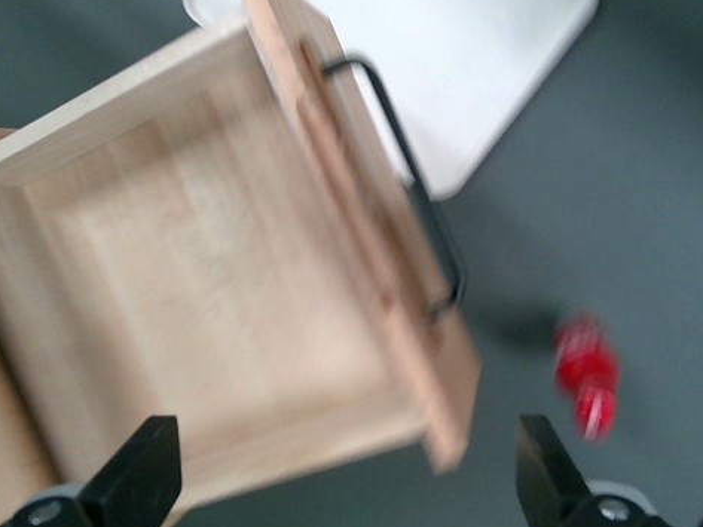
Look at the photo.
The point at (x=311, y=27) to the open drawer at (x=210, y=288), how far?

It's about 18.7 cm.

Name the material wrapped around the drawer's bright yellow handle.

The handle is black, not yellow, with no visible wrapping.

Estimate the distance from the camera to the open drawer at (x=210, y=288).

I'd say 40.3 cm.

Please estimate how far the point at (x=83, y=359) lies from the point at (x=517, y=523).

Roughly 48.5 cm.

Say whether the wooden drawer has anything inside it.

It looks empty.

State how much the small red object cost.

The photo can't show its price.

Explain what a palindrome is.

A palindrome is a word or phrase that reads the same forwards and backwards.

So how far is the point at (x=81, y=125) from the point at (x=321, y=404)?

Best guess: 24.0 cm.

